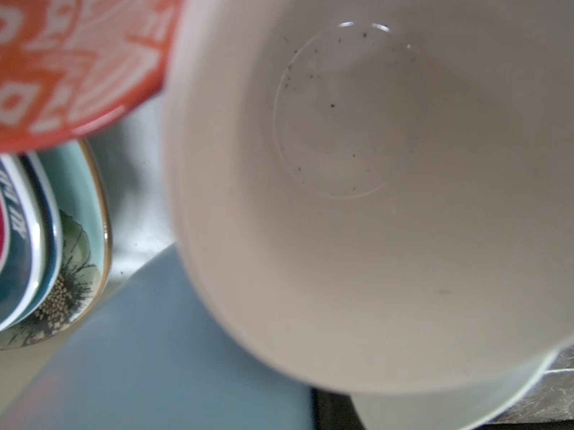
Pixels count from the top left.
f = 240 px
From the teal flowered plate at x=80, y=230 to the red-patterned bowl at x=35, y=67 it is 83 mm.
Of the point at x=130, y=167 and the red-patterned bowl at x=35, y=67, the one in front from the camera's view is the red-patterned bowl at x=35, y=67.
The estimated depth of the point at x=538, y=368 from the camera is 75 mm.
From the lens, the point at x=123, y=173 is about 124 mm away.
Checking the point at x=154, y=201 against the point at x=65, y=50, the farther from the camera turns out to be the point at x=154, y=201.
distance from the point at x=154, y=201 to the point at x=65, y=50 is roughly 87 mm
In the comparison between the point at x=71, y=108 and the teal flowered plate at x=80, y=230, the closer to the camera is the point at x=71, y=108.
